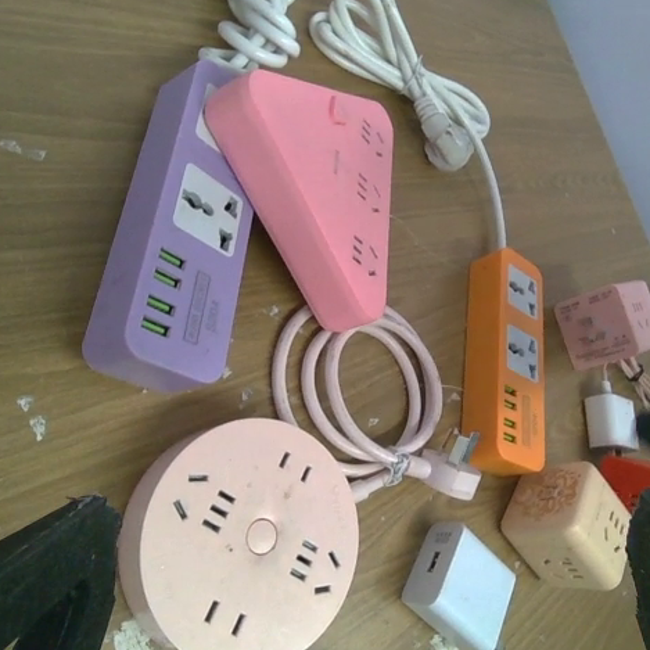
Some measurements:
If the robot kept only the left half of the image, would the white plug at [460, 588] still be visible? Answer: No.
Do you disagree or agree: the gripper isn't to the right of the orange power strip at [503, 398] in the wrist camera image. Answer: Agree.
